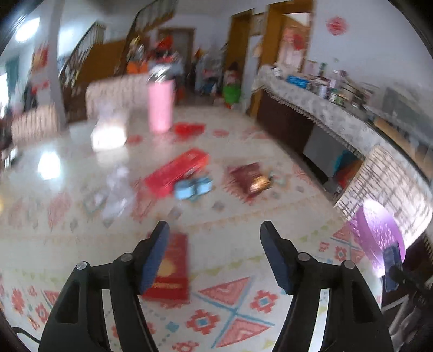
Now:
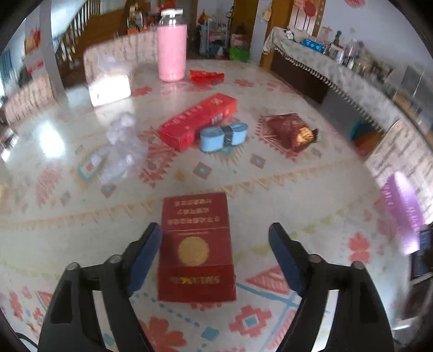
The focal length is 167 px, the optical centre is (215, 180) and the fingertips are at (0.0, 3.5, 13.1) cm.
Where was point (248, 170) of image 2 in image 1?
[209, 213]
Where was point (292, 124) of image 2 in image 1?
[249, 174]
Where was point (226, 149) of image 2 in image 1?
[193, 198]
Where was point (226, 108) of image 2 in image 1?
[198, 163]
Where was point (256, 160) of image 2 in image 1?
[217, 205]
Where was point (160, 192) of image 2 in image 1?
[145, 227]
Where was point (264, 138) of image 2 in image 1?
[228, 186]
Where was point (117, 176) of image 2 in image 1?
[114, 213]
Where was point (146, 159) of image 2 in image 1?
[136, 202]
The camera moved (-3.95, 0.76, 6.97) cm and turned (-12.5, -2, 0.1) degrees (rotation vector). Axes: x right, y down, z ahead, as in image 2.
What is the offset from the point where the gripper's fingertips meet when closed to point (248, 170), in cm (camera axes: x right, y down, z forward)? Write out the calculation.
Same point in image 1: (209, 213)
Lens distortion: small
With the camera's turn undone = (209, 213) rotated by (12.5, 2, -0.1) degrees = (215, 176)
Disparity in x = 215 - 248 = -33 px
Pixels from centre = 215 - 215 = 0 px
Depth = (focal length * move right - pixels from centre * move ahead) / disparity = (167 * (-3.95) - 0 * 6.97) / (-33) = (-659.65 - 0) / (-33) = -659.65 / (-33) = 20.0 cm
Right of the camera = (x - centre x) * depth / focal length = (248 - 215) * 20.0 / 167 = 4.0 cm
Down from the camera = (y - centre y) * depth / focal length = (170 - 180) * 20.0 / 167 = -1.2 cm
Offset = (right, down, depth) - fingertips = (4.0, -1.2, 20.0) - (0.0, 3.5, 13.1) = (4.0, -4.7, 6.9) cm
If I closed now, would that point be between the fingertips? no
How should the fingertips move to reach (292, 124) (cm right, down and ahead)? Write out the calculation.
Same point in image 1: (249, 174)
Lens distortion: too large to triangulate
Depth by eye ≈ 21.1 cm
Right of the camera ≈ 11.1 cm
Down from the camera ≈ -8.0 cm
Offset = (right, down, depth) - fingertips = (11.1, -8.0, 21.1) - (0.0, 3.5, 13.1) = (11.1, -11.5, 8.0) cm
If I closed now, would that point be between the fingertips? no
